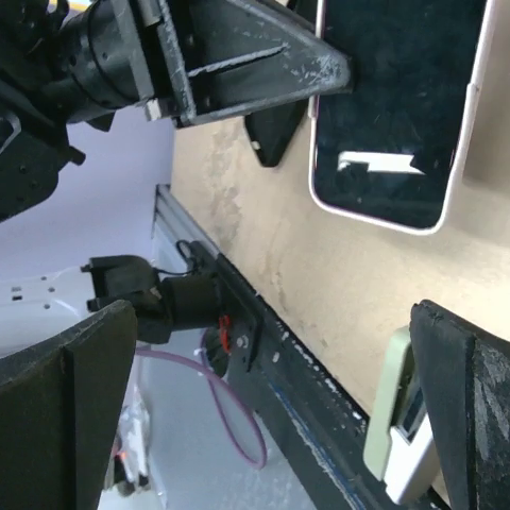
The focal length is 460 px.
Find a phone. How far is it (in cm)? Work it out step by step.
Location: (390, 130)
Edges: (312, 105), (473, 118)
Apparent size = sqrt((473 - 312)**2 + (118 - 105)**2) = 162 px
Actual size ~ 7.4 cm
Depth = focal length * actual size / apparent size = 460 * 7.4 / 162 = 21.0 cm
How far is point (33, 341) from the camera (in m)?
0.422
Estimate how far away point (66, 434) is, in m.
0.099
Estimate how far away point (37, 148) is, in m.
0.279
